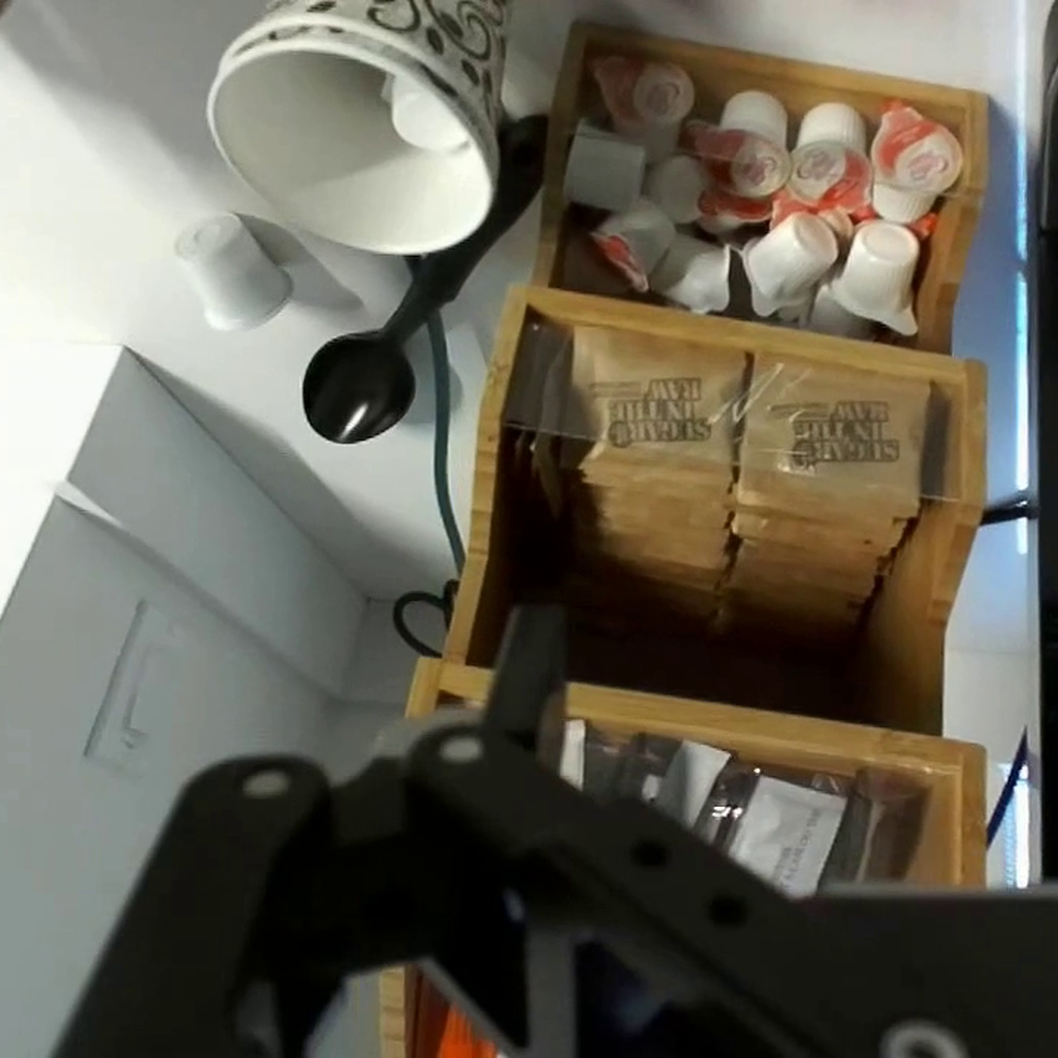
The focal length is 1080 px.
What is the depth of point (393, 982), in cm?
33.6
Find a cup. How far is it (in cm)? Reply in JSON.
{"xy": [390, 196], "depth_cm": 38.4}
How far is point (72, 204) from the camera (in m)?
0.581
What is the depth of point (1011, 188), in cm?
47.2
